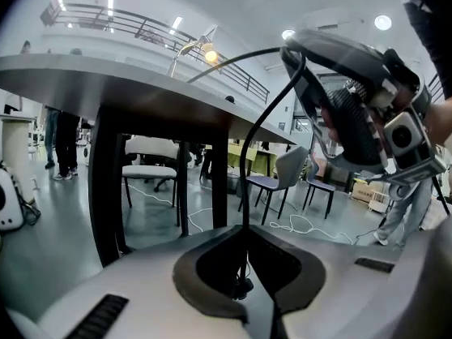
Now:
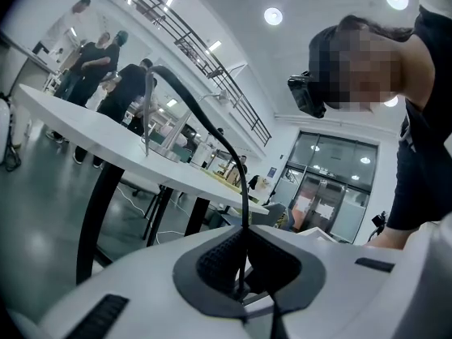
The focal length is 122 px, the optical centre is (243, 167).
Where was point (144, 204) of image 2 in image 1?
[169, 195]
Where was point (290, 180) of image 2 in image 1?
[301, 131]
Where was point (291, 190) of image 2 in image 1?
[305, 140]
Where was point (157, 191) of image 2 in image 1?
[173, 175]
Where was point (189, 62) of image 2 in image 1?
[158, 48]
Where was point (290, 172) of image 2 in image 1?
[299, 123]
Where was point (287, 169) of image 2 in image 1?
[295, 120]
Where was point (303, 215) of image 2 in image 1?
[324, 162]
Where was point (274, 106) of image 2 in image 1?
[262, 59]
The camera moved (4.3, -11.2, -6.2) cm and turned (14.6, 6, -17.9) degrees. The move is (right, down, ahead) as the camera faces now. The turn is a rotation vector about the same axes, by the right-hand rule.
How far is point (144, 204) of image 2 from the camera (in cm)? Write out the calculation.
Same point in image 1: (169, 195)
Lens distortion: too large to triangulate
Depth ≈ 123.0 cm
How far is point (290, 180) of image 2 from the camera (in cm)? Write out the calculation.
Same point in image 1: (301, 131)
Lens distortion: small
With the camera's turn undone = (301, 131) rotated by (-14.6, -6, 17.9) degrees = (288, 180)
Parallax in x = 288 - 290 = -2 px, too small to triangulate
Depth ≈ 477.9 cm
